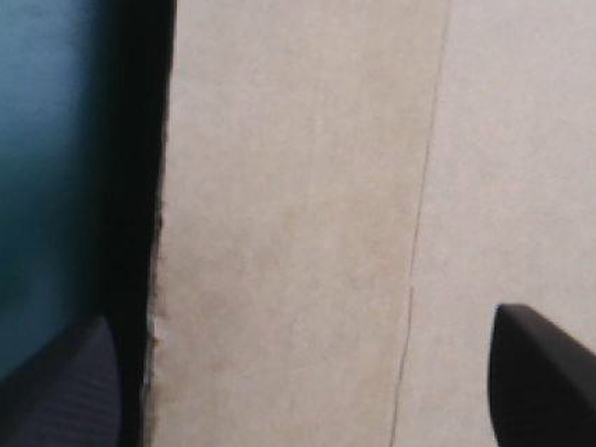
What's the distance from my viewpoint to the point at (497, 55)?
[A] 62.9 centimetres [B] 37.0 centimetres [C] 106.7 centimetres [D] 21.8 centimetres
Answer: [D]
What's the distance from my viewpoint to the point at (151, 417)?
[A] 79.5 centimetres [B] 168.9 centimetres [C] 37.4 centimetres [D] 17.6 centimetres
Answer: [D]
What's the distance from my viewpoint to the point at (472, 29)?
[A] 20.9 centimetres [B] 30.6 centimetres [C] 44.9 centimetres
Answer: [A]
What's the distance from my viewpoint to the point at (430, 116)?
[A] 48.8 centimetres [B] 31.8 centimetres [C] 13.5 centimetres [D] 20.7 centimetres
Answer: [D]
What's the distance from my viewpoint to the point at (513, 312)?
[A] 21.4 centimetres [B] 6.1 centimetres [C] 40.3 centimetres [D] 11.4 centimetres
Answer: [D]
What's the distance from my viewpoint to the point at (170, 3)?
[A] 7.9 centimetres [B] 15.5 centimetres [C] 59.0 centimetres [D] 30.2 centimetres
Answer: [B]
